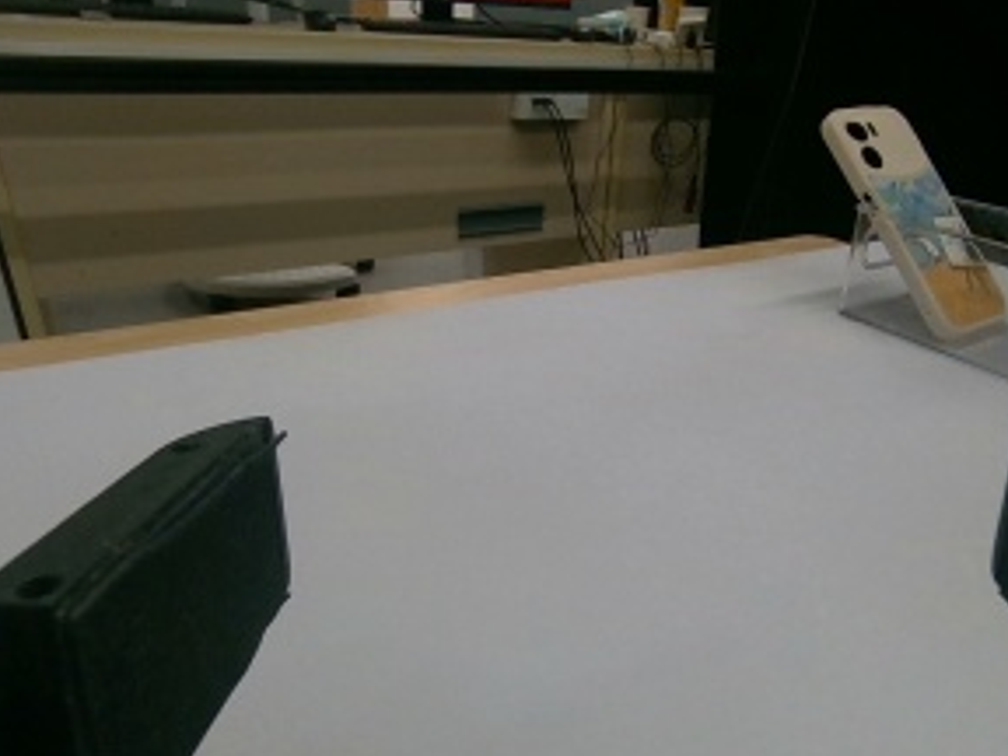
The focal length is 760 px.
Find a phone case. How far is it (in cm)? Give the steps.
Location: (873, 141)
Opposite edges: (854, 108), (978, 331)
Apparent size = sqrt((978 - 854)^2 + (331 - 108)^2) = 255 px
True size: about 17.1 cm
Depth = focal length * true size / apparent size = 760 * 17.1 / 255 = 51.0 cm
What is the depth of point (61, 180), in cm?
122.3
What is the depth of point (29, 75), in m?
0.89
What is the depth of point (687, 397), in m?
0.39
